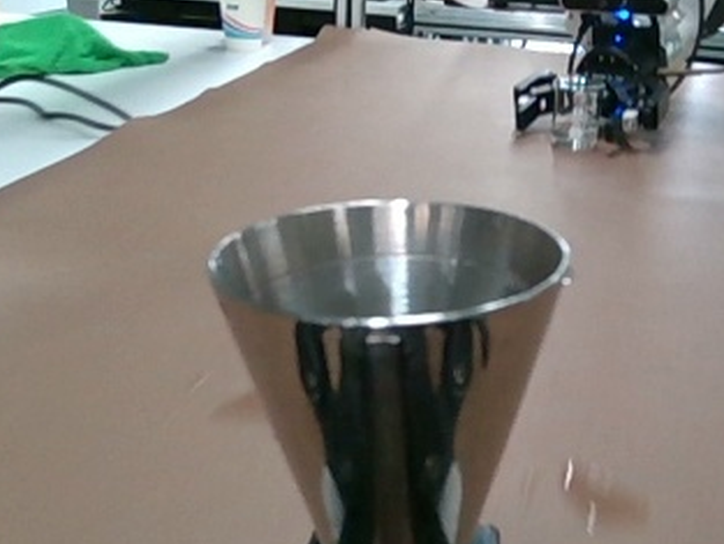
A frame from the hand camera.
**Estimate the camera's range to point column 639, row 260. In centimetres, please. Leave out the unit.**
55.5

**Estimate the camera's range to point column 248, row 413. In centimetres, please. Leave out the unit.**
37.8

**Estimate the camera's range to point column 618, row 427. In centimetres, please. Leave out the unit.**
37.1

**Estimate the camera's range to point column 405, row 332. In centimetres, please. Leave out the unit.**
10.7

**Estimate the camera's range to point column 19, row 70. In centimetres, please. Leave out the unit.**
106.6

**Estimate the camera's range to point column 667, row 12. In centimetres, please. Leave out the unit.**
77.0

